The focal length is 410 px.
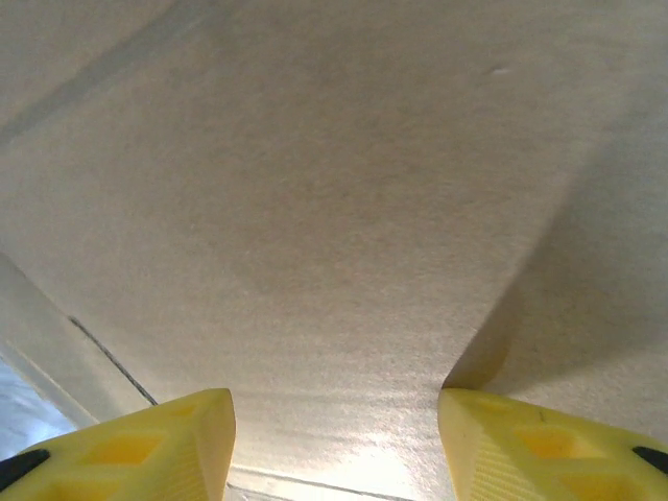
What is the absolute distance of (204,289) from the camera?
10.1cm

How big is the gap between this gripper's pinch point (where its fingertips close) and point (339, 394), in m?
0.013

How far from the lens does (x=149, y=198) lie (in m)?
0.087

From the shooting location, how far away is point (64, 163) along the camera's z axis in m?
0.091

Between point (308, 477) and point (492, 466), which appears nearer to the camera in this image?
point (492, 466)

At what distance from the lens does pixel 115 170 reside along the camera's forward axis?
0.086 meters

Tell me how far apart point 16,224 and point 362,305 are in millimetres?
105

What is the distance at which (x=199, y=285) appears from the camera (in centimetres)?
10.0

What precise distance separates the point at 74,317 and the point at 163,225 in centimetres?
7.9

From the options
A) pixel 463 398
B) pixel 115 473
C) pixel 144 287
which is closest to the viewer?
pixel 115 473

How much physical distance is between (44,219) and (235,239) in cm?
6.4

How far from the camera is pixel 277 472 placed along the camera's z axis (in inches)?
6.27

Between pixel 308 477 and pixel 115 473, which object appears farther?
pixel 308 477

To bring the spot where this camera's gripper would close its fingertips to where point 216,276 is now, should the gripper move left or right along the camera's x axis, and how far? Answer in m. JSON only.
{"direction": "left", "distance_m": 0.029}

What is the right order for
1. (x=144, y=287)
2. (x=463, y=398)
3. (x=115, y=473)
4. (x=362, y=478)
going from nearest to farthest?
(x=115, y=473)
(x=463, y=398)
(x=144, y=287)
(x=362, y=478)

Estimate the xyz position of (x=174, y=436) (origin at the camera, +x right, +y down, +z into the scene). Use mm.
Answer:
(-27, 32, 69)

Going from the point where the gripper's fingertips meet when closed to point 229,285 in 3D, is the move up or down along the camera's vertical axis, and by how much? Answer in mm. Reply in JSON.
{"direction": "up", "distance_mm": 27}

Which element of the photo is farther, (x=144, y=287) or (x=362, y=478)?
(x=362, y=478)

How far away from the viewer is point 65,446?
0.066 metres

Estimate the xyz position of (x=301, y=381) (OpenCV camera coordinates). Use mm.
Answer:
(-9, 35, 110)

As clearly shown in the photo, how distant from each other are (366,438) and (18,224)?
117 millimetres

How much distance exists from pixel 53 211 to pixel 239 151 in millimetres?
68

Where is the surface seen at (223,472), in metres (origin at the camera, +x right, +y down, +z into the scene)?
(-0.024, 0.047, 0.086)

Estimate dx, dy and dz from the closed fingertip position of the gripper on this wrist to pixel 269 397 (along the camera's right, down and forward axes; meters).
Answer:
(-0.021, 0.009, 0.029)

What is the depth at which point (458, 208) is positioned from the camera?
0.061 m

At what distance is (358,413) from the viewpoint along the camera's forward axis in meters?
0.109

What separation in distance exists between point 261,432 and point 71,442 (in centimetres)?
8.2
